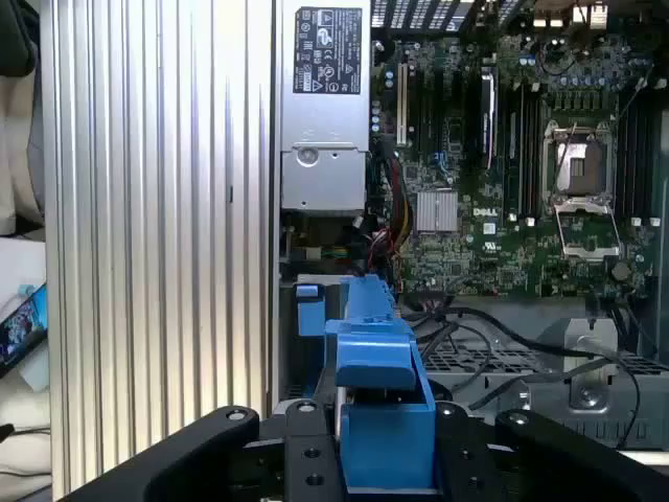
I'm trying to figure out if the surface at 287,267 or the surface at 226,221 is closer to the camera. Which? The surface at 287,267 is nearer.
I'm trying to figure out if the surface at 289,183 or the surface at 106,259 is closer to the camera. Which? The surface at 289,183 is nearer.
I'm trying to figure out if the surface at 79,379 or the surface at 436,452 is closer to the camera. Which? The surface at 436,452 is nearer.
